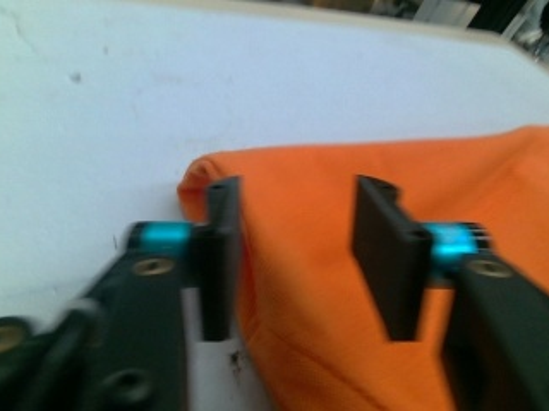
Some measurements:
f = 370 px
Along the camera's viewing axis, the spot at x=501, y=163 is 9.4 in out.
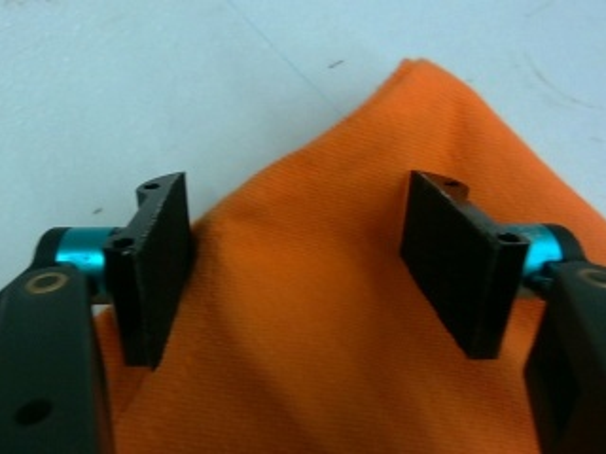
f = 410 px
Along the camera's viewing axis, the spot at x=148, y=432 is 3.2 in out.
